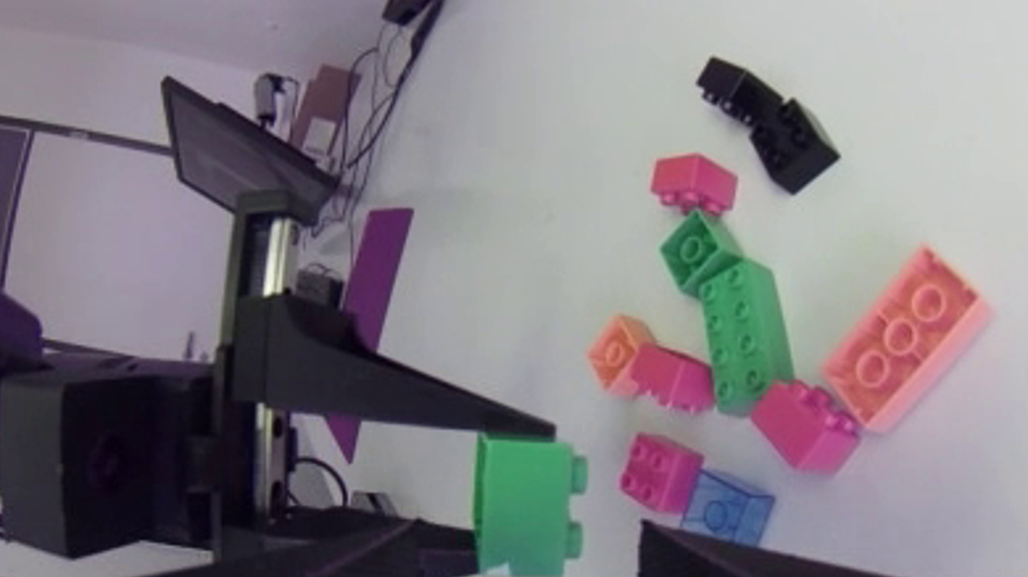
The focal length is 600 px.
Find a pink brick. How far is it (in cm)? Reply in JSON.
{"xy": [691, 185], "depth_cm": 27.1}
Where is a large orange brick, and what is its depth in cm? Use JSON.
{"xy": [908, 335], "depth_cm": 18.3}
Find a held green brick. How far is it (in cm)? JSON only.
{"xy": [528, 507], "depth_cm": 14.7}
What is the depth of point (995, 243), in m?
0.168
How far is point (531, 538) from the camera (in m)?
0.148
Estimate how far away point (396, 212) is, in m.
0.804
